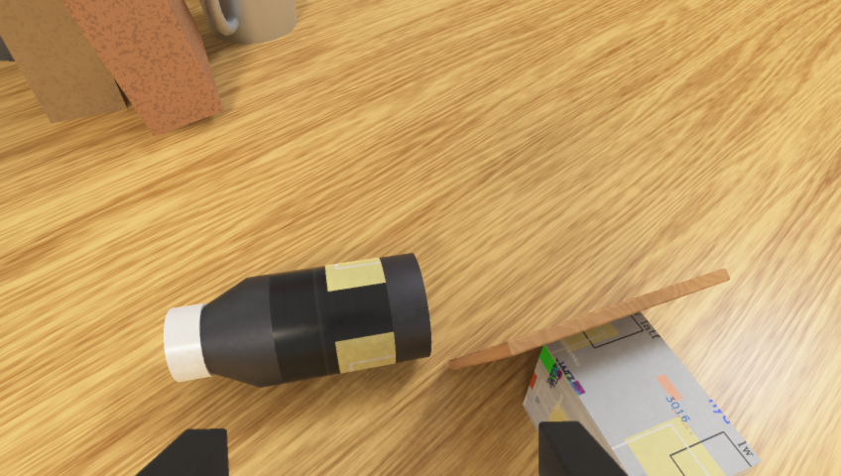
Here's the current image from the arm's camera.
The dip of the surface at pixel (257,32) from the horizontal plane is 86°.
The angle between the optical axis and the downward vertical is 43°.
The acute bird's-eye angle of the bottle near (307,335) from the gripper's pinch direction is 11°.
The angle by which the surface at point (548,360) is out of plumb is 1°.
